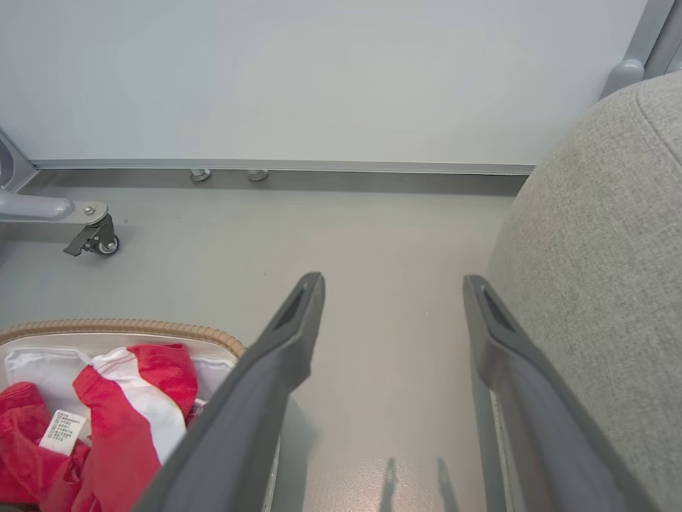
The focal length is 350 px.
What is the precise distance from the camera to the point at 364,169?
1.832 feet

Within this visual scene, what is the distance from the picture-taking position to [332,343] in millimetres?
445

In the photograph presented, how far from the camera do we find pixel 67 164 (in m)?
0.66

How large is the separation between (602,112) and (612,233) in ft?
0.29

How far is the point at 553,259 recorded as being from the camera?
17.8 cm

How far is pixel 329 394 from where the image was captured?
1.333 ft

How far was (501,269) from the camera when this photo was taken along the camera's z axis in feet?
0.85

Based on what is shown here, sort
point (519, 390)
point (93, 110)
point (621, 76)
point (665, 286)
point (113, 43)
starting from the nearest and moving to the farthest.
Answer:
point (519, 390) → point (665, 286) → point (621, 76) → point (113, 43) → point (93, 110)

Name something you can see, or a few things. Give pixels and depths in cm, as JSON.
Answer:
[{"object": "caster", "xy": [92, 242], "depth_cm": 55.7}, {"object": "basket", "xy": [103, 327], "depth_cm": 32.9}]

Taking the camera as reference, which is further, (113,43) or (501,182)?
(501,182)

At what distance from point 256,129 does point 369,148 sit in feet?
0.56

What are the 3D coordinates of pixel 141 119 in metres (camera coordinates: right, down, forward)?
(-0.300, -0.207, 0.554)

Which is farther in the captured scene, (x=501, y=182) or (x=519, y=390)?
(x=501, y=182)

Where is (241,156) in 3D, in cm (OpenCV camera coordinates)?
(-15.8, -16.1, 58.0)

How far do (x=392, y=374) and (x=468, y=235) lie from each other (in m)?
0.25

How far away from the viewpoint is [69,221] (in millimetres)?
550

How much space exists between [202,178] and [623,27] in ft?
2.24

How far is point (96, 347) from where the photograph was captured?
0.34 meters
